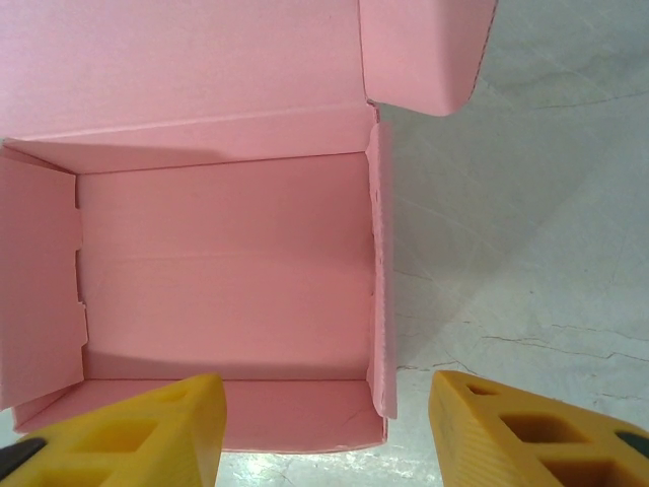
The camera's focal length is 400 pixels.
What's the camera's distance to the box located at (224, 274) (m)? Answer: 0.183
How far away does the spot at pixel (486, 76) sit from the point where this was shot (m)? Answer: 0.167
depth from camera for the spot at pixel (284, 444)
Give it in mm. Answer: 142
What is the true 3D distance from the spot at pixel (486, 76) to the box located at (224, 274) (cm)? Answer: 14.3
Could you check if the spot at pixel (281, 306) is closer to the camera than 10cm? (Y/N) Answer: N.
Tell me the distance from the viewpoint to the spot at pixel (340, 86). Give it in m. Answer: 0.126
